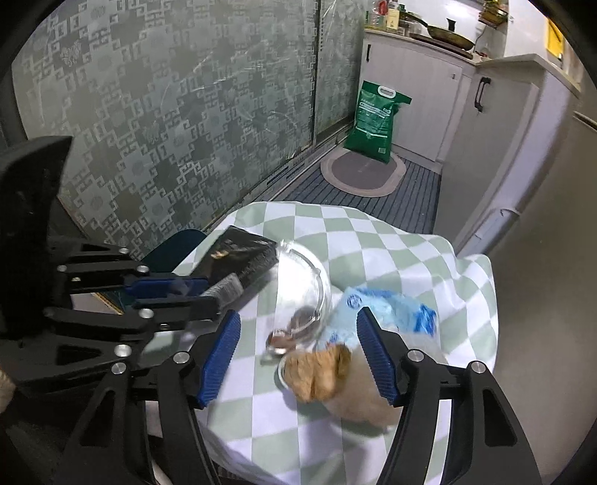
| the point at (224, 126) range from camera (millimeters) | 505 |
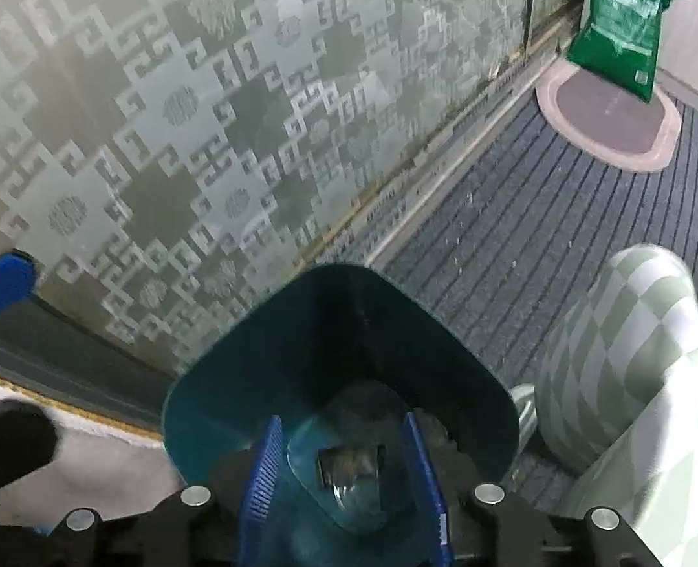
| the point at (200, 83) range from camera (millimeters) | 249 |
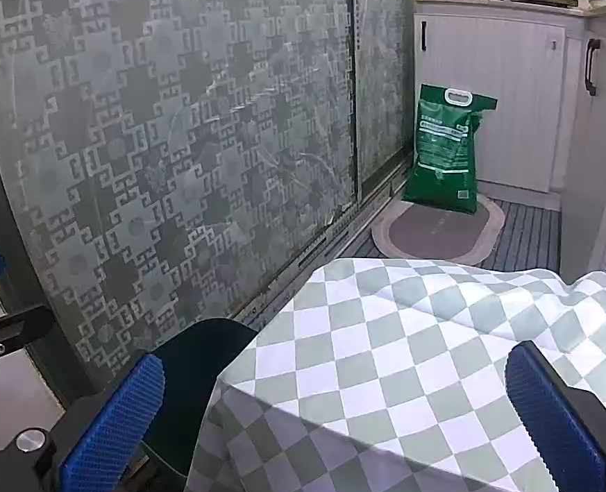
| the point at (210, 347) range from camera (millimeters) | 619 |
